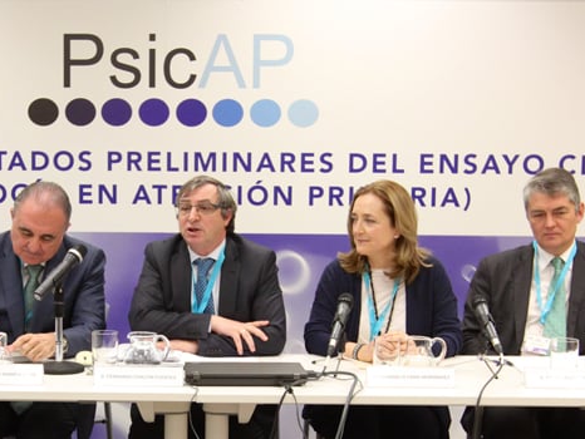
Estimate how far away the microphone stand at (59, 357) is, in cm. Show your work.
Opposite edges: (56, 281), (81, 373)
Real size parallel to the image plane ≈ 31.1 cm
Apparent size = √((81 - 56)² + (373 - 281)²) = 95 px
Focal length ≈ 850 px
Distance from the camera = focal length · real size / apparent size = 850 · 31.1 / 95 = 278.3 cm
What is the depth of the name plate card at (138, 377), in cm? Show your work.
Opposite edges: (92, 376), (184, 376)
Real size parallel to the image plane ≈ 27.8 cm
Apparent size = 184 - 92 = 92 px
Distance from the camera = focal length · real size / apparent size = 850 · 27.8 / 92 = 256.8 cm
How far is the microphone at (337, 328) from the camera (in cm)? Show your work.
Opposite edges: (347, 293), (330, 357)
Real size parallel to the image plane ≈ 21.6 cm
Apparent size = √((347 - 330)² + (357 - 293)²) = 66 px
Distance from the camera = focal length · real size / apparent size = 850 · 21.6 / 66 = 278.2 cm
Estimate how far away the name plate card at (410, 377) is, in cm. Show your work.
Opposite edges: (365, 376), (455, 377)
Real size parallel to the image plane ≈ 27.3 cm
Apparent size = √((455 - 365)² + (377 - 376)²) = 90 px
Distance from the camera = focal length · real size / apparent size = 850 · 27.3 / 90 = 257.8 cm
